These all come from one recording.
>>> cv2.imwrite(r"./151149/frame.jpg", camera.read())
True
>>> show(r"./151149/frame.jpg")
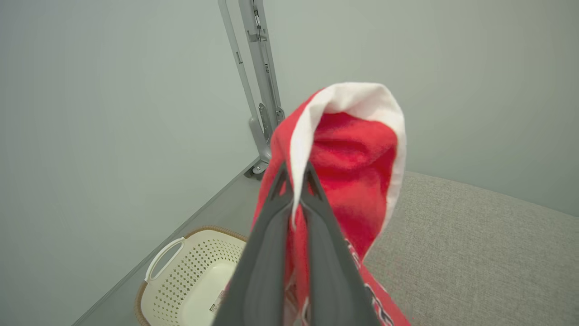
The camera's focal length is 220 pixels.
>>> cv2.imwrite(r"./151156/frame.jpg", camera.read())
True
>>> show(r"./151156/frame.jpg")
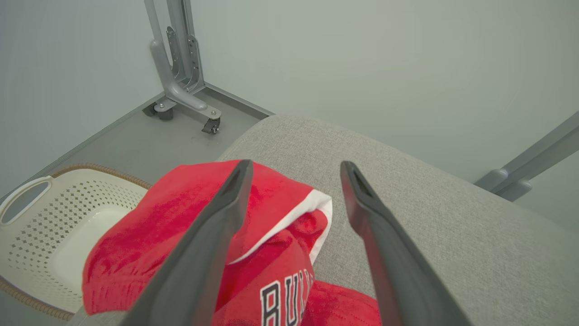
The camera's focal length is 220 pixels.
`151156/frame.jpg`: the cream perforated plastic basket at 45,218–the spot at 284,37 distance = 68.4 cm
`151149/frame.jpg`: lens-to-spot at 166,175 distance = 62.3 cm
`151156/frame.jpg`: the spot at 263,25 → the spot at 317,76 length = 19.6 cm
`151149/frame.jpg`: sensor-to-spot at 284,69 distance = 74.5 cm
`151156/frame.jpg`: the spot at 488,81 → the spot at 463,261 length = 40.2 cm
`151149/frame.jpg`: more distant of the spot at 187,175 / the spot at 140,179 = the spot at 187,175
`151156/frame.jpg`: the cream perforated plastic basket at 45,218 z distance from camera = 43.1 cm
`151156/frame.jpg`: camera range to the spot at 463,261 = 23.1 cm
